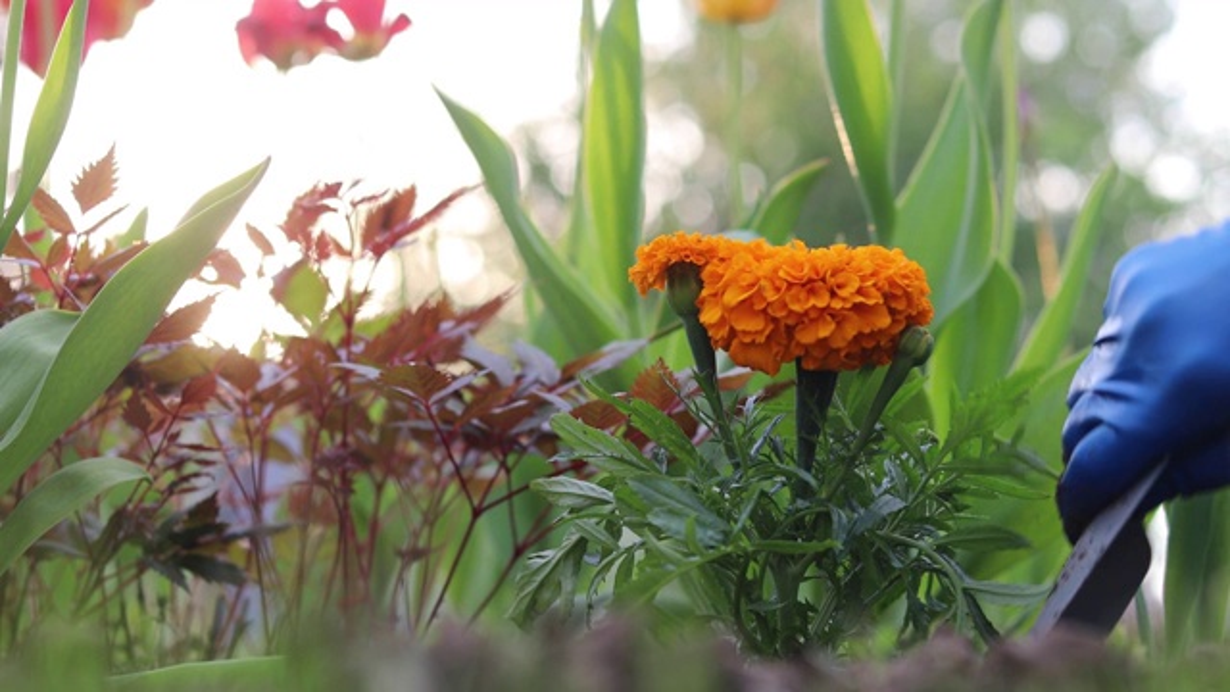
Prompt: Which lies at a shorter distance from the camera: the green plant cluster at (783, 521) or the green flower stem at (735, 122)?
Response: green plant cluster

Prompt: How wide does the hand have to open to take the green flower stem at (735, 122) (centimetres)? Digits only.
Response: 0.8

Prompt: How much distance separates the camera from the plant stem at (712, 385) (centimetres)? Digits only.
Response: 57.7

Prompt: What is the longest measurement of the green plant cluster at (783, 521) (centimetres)? Digits only.
Response: 14.2

Prompt: Which is the more faraway one, the long pointed leaf at (531, 241) or the garden trowel at (1102, 568)?
Response: long pointed leaf

Prompt: Tell me the width of the plant stem at (712, 385) in the real world. (Unit: centimetres) Digits only.
Response: 0.5

